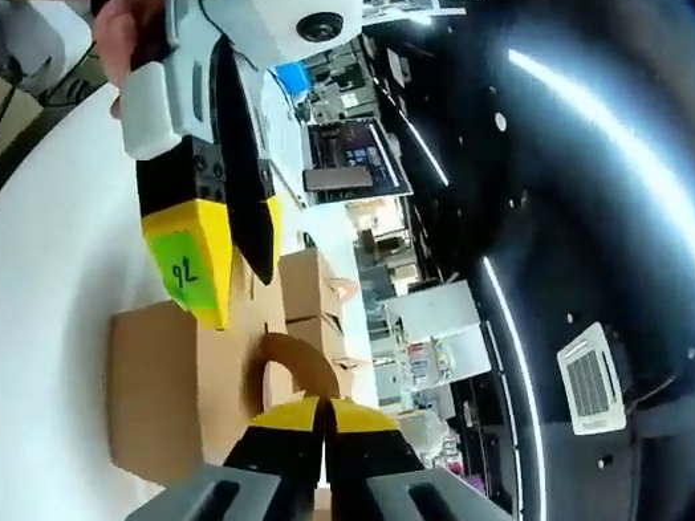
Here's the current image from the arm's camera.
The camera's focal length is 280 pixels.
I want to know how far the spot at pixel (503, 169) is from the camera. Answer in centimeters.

About 290.8 cm

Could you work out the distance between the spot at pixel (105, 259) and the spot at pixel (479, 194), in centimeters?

About 426.5 cm

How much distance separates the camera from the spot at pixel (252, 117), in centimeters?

About 13.4 cm

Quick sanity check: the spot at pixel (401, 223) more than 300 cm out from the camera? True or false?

True

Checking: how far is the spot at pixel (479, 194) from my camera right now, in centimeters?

About 371.2 cm

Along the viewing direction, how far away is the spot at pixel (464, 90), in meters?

About 3.026 m

